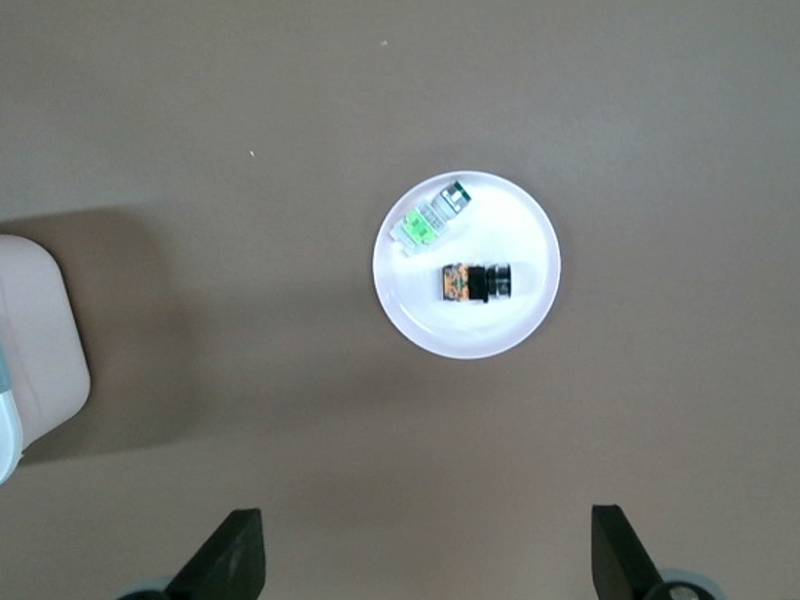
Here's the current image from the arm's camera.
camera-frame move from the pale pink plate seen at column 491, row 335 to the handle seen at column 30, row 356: 41 cm to the left, 2 cm down and 8 cm back
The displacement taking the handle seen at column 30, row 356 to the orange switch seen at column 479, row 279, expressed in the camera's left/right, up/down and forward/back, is 40 cm to the right, 7 cm up and 5 cm forward.
